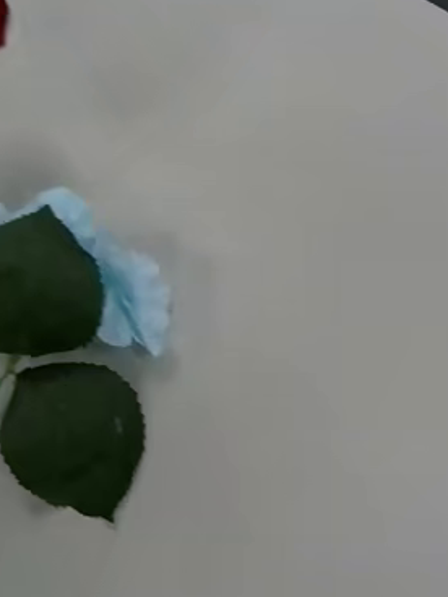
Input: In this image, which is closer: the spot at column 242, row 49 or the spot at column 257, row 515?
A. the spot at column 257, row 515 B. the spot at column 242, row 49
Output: A
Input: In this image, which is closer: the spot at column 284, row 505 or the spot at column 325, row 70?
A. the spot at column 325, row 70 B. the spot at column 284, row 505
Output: B
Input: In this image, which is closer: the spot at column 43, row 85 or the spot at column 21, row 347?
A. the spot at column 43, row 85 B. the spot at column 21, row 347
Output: B
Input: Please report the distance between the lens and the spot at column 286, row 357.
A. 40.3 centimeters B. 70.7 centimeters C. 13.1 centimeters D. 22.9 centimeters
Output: A
